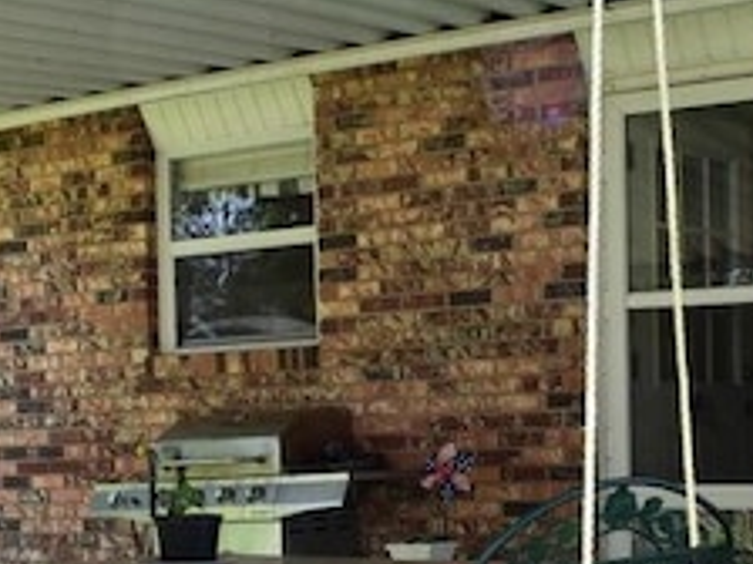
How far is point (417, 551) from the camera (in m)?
6.049
